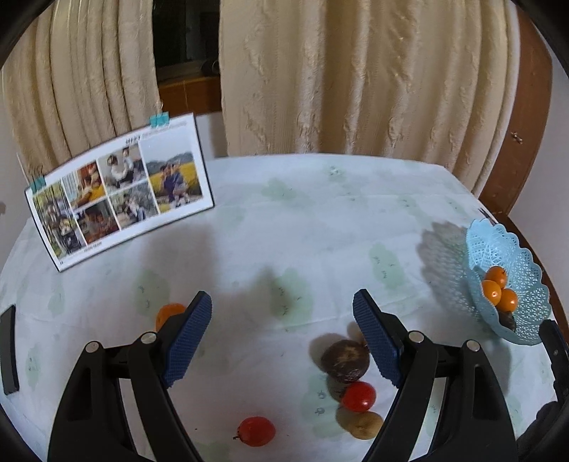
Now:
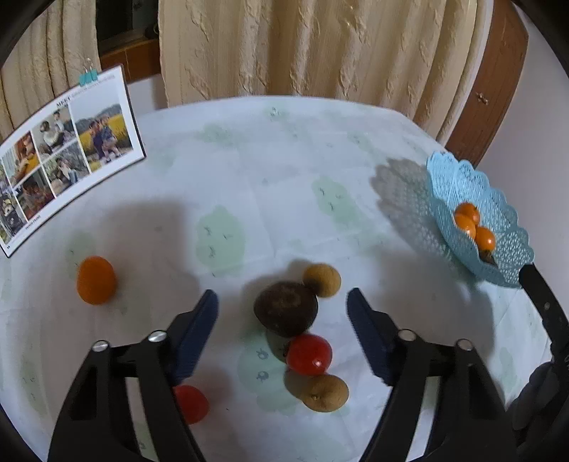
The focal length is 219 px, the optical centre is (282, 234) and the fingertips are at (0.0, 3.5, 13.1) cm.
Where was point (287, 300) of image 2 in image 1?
[349, 356]
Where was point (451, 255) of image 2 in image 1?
[478, 316]
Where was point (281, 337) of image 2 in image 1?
[340, 383]
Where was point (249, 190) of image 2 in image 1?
[313, 254]
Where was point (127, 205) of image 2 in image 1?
[199, 254]
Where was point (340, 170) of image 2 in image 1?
[392, 237]
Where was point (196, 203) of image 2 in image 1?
[268, 262]
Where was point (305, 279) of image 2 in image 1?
[361, 339]
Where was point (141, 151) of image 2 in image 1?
[210, 200]
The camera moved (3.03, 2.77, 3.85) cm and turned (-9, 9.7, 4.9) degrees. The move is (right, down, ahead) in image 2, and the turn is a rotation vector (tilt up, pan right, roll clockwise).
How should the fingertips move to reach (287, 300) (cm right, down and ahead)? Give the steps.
Match in image 1: (349, 356)
Lens distortion: too large to triangulate
Depth ~ 13.4 cm
Right of the camera ~ 0.3 cm
Down from the camera ~ 4.2 cm
Offset = (right, down, depth) - fingertips = (0.3, 4.2, 13.4) - (0.0, 3.5, 13.1) = (0.3, 0.7, 0.3) cm
Between the fingers? yes
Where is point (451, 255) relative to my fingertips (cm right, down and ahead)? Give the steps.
Match in image 1: (478, 316)
Lens distortion: too large to triangulate
Depth ~ 19.5 cm
Right of the camera ~ 19.5 cm
Down from the camera ~ 2.4 cm
Offset = (right, down, depth) - fingertips = (19.5, 2.4, 19.5) - (0.0, 3.5, 13.1) = (19.5, -1.1, 6.4) cm
Between the fingers? no
